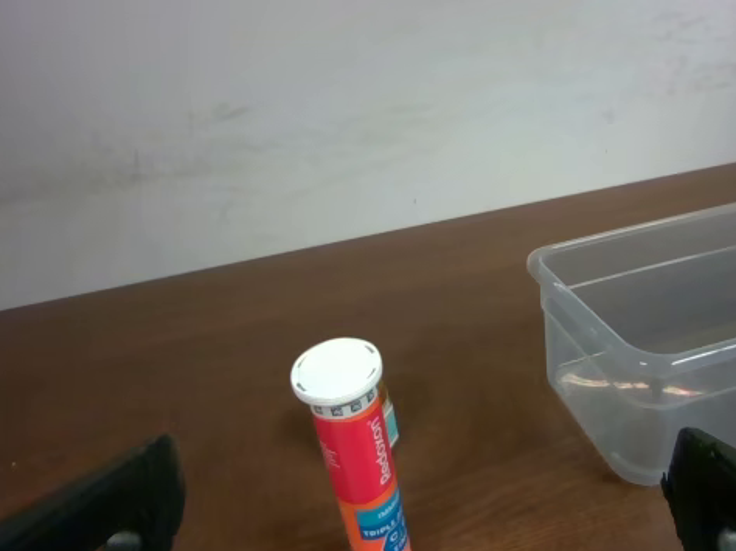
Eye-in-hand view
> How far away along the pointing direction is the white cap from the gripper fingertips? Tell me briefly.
Around 80 millimeters forward.
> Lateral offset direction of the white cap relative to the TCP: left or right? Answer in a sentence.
The answer is left.
